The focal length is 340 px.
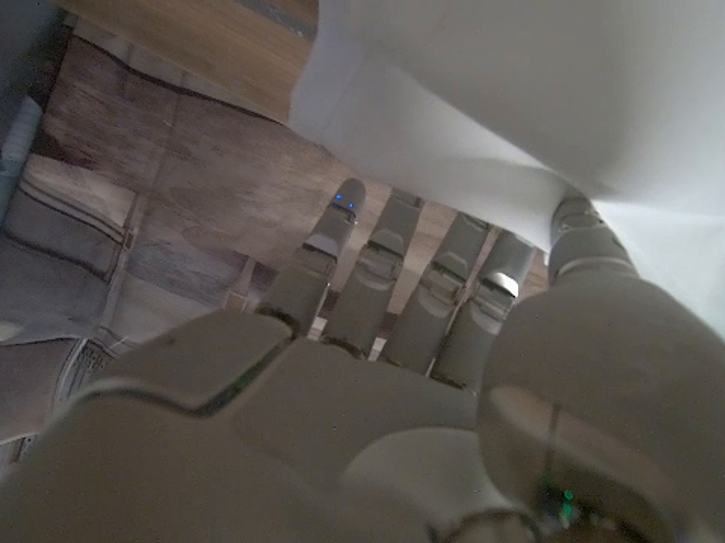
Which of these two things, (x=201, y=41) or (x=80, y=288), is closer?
(x=201, y=41)

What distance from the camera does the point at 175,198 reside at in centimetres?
50.7

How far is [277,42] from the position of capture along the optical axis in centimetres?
23.0

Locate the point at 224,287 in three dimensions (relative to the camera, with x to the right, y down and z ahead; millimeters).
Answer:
(-178, 21, 482)

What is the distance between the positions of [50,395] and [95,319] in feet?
0.385

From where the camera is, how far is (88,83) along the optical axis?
48.8 centimetres

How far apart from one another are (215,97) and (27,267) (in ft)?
1.025

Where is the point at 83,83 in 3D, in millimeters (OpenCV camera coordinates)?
(-338, -214, 487)

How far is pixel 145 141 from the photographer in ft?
1.713

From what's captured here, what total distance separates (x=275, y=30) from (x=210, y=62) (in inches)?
7.26

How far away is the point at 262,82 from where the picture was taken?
33.8cm

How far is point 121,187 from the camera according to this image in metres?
0.531

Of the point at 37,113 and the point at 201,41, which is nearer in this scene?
the point at 201,41

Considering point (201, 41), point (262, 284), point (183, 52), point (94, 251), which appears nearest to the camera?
point (201, 41)

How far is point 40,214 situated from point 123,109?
161 millimetres

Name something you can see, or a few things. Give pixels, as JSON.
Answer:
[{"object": "napkin", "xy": [607, 122]}]

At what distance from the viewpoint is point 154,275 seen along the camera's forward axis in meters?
0.510

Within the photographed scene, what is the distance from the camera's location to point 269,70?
0.293 meters
